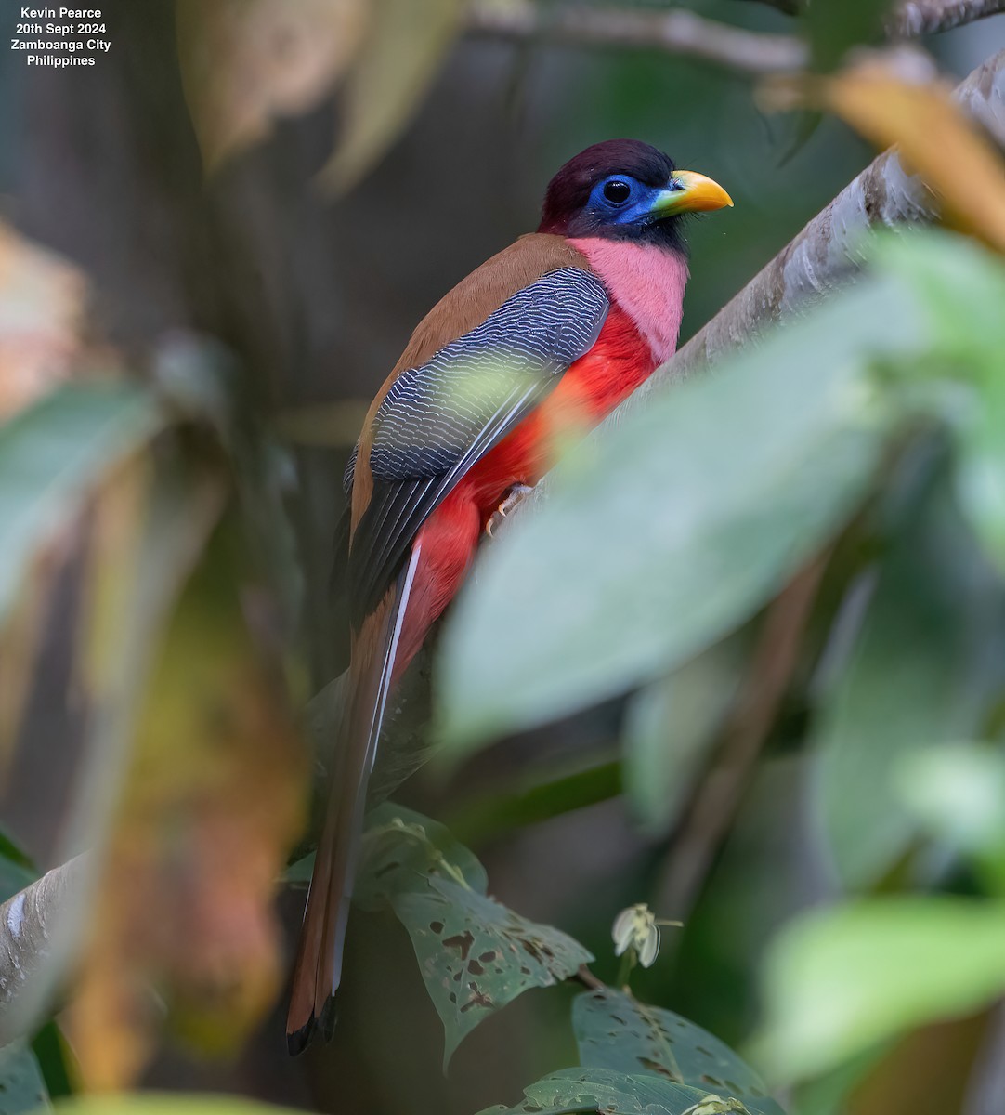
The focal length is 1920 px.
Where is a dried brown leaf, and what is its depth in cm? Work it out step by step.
Pixel: (194, 835)
Edge pixels: (132, 1081), (234, 528)
Apparent size = sqrt((234 - 132)^2 + (1081 - 528)^2) = 562 px
Physical size ≈ 12.0 cm
Distance = focal length * physical size / apparent size = 1920 * 12.0 / 562 = 41.0 cm
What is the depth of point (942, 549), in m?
0.360
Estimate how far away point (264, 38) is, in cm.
42.7
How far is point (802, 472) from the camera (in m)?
0.319
